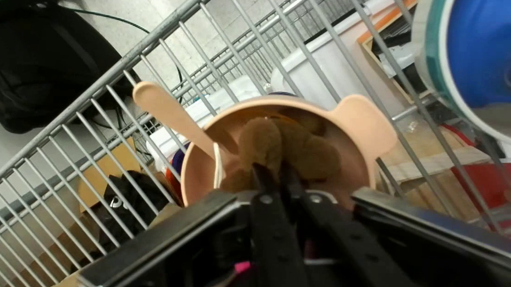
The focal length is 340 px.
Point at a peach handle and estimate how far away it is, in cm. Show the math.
Location: (364, 122)
Endpoints: (344, 97), (386, 152)
Size in the image = √((386 - 344)² + (152 - 97)²) = 69 px
Actual size ≈ 3.7 cm
Distance from the camera = focal length × actual size / size in the image = 340 × 3.7 / 69 = 18.2 cm
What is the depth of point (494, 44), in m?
0.151
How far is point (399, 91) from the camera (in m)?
0.552
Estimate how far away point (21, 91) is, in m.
0.688
